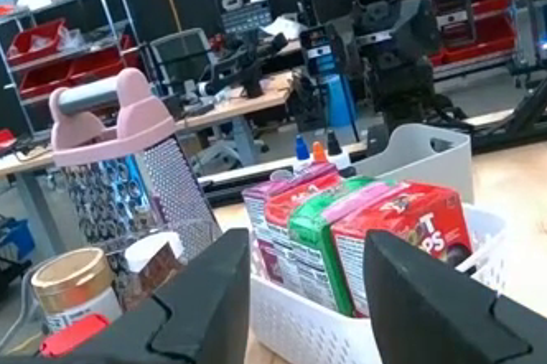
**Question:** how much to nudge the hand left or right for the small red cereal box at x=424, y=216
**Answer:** 3 inches to the right.

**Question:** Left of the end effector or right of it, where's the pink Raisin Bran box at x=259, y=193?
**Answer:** Left.

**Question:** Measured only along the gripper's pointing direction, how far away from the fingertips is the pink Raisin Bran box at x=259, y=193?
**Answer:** About 12 inches along the axis.

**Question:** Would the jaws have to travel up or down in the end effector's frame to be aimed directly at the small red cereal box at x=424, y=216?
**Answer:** For pointing at the small red cereal box at x=424, y=216, the required vertical shift in the gripper frame is down.

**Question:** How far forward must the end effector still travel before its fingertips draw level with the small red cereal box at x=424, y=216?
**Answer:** The small red cereal box at x=424, y=216: 7 inches.

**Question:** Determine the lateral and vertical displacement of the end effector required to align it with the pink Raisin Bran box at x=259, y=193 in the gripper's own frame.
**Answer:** Move the gripper 1 inch to the left and 4 inches down.

